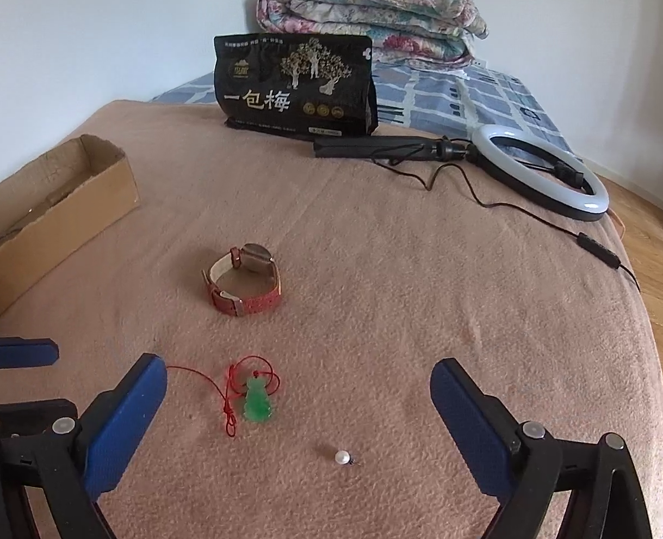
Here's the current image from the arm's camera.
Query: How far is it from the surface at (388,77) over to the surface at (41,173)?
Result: 32.8 in
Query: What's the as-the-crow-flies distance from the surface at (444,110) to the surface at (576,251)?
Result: 17.9 in
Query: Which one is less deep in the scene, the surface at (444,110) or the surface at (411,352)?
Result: The surface at (411,352)
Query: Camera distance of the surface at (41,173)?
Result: 12.3 in
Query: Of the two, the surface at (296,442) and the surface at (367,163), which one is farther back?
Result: The surface at (367,163)
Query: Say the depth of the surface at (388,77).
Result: 31.3 in
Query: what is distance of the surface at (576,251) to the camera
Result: 12.4 in
